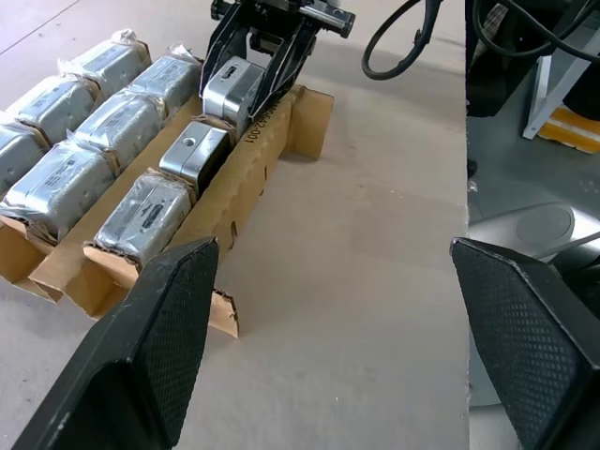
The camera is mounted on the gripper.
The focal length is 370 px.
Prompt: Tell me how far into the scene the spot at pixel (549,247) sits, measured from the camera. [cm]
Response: 37cm

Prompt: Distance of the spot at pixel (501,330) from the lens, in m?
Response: 0.08m

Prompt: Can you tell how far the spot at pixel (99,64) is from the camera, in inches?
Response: 9in

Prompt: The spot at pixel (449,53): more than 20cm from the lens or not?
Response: yes

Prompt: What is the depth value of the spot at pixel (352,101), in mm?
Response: 304mm

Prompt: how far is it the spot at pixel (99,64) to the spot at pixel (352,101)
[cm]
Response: 18cm

